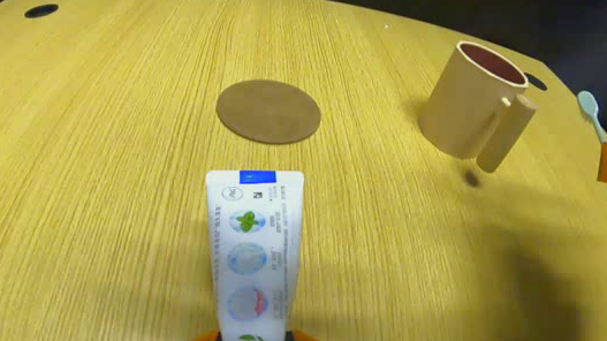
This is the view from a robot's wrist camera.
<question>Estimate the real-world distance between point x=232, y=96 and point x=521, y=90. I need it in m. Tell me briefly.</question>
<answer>0.254 m</answer>
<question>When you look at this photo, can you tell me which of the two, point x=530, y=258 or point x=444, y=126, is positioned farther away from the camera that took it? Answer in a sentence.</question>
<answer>I'd go with point x=444, y=126.</answer>
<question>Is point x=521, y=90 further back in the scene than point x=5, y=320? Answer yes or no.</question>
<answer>yes</answer>
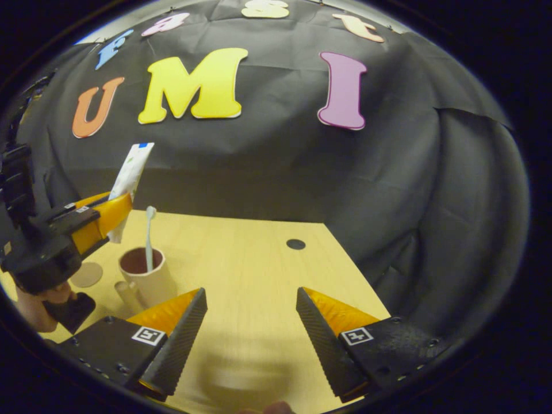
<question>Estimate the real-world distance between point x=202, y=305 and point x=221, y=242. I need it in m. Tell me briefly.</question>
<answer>0.343 m</answer>
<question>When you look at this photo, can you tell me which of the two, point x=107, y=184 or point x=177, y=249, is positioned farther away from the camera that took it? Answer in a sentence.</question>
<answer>I'd go with point x=107, y=184.</answer>
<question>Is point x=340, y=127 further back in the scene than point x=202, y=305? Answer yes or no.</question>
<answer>yes</answer>
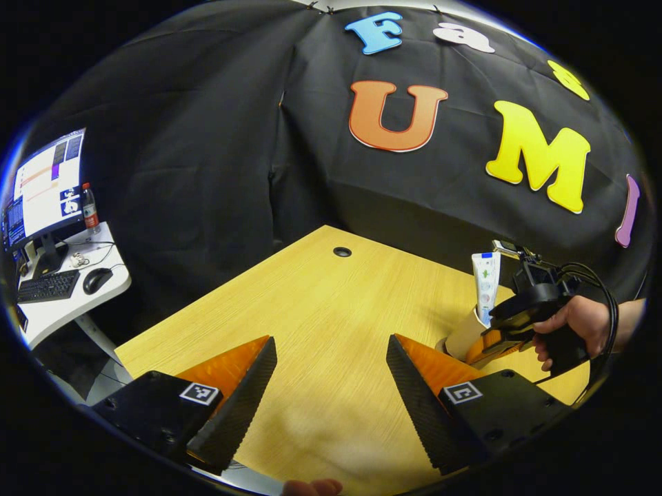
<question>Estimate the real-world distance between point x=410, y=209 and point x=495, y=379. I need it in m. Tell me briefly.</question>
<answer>0.600 m</answer>
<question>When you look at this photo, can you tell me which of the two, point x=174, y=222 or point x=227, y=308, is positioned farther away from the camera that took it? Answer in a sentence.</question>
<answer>I'd go with point x=174, y=222.</answer>
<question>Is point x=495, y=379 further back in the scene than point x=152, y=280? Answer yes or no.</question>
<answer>no</answer>
